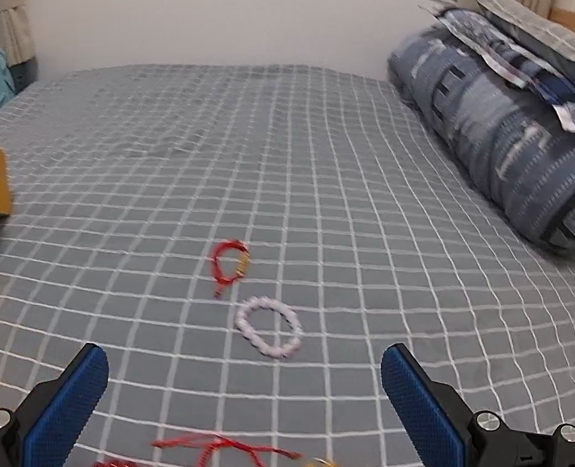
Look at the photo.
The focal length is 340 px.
Using depth, how far is the surface at x=194, y=79 from the surface at x=188, y=412? 40.2 inches.
I'm checking: the surface at x=54, y=444 further than 3.9 inches from the camera? Return a boolean. False
Depth to the surface at x=263, y=454, please. 9.3 inches.
the depth at the surface at x=194, y=79? 39.5 inches.
